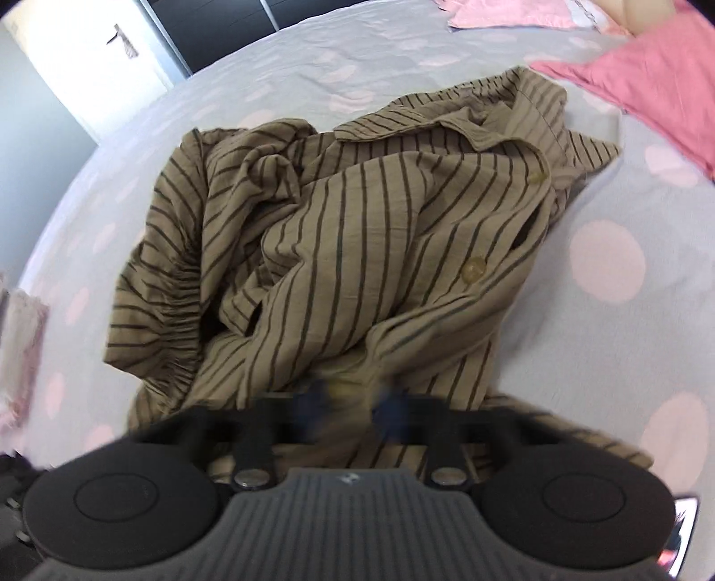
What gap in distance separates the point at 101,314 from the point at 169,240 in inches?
11.40

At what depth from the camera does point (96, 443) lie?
0.25 meters

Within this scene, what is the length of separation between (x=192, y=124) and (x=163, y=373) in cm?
64.1

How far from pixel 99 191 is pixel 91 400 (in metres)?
0.65

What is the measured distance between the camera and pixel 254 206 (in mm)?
172

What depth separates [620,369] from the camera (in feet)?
0.49

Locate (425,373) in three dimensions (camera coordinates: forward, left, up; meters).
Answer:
(0.149, -0.034, -0.033)

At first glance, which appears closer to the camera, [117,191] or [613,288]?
[613,288]

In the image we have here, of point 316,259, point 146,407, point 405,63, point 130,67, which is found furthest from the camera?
point 130,67

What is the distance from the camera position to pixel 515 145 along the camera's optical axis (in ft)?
0.60

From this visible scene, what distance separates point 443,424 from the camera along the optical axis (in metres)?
0.08

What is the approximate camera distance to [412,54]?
468 mm

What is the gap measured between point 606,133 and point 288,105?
0.46 metres

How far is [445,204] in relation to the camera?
0.18 m

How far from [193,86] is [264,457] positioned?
124.2 cm

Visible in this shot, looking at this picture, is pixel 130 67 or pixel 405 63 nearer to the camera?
pixel 405 63

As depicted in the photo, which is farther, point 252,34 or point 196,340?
point 252,34

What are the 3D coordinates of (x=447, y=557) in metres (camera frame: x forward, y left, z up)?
(0.037, -0.014, -0.037)

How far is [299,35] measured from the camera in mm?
804

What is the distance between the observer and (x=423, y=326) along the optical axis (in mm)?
146

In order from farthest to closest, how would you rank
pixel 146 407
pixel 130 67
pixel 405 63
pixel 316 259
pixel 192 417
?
pixel 130 67 > pixel 405 63 > pixel 146 407 > pixel 316 259 > pixel 192 417

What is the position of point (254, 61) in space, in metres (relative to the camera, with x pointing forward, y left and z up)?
(0.768, 0.288, 0.706)

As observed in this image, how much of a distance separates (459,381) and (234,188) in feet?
0.50
